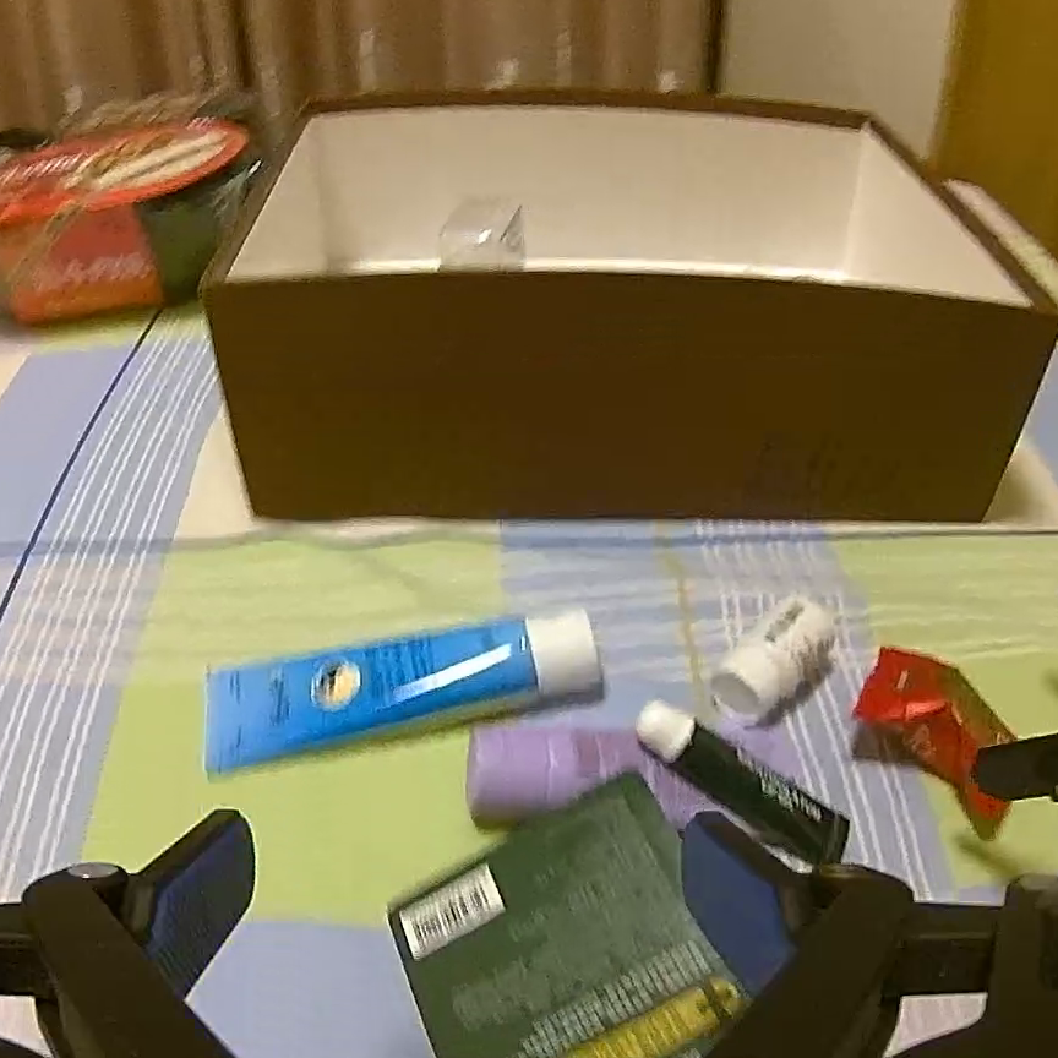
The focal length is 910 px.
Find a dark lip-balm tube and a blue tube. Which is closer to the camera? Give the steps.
Dark lip-balm tube: pixel (757, 794), depth: about 26.7 cm
Blue tube: pixel (267, 710), depth: about 31.1 cm
Depths: 26.7 < 31.1
Closer to the camera: dark lip-balm tube
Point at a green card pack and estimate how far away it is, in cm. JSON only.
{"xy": [560, 954], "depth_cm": 23.3}
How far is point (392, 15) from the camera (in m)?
1.300
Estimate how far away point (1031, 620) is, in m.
0.335
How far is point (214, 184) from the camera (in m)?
0.464
